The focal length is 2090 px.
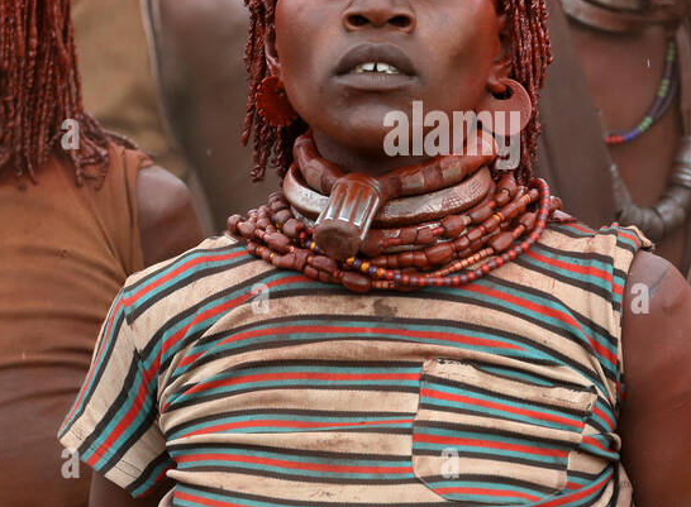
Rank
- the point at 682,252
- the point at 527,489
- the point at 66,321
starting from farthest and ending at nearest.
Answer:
the point at 682,252 > the point at 66,321 > the point at 527,489

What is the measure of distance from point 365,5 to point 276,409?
0.48 metres

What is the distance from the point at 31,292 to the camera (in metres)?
3.22

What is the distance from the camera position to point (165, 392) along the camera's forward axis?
8.22ft

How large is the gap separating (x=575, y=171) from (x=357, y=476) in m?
1.44

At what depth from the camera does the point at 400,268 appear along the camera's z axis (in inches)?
95.8

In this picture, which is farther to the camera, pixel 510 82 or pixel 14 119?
pixel 14 119

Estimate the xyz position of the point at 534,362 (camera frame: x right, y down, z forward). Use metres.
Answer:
(0.22, 0.13, 2.42)

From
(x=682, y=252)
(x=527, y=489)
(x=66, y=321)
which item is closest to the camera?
(x=527, y=489)

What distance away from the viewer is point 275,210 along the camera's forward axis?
2527 mm

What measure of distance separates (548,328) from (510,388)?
84mm

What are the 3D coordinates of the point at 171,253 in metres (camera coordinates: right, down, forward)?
(-0.27, 0.00, 3.31)

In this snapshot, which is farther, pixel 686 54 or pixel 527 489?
pixel 686 54

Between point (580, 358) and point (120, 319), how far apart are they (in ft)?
1.83

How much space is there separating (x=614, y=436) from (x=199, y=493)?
0.49 m

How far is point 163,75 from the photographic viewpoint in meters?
4.54

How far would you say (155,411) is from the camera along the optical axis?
2553 millimetres

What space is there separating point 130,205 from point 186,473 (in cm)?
95

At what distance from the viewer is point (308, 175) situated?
2478mm

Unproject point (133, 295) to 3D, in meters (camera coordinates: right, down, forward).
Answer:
(-0.26, 0.05, 2.54)

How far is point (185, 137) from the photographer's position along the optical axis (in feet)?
15.1

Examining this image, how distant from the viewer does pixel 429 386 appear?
2.40 meters

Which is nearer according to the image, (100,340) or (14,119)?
(100,340)
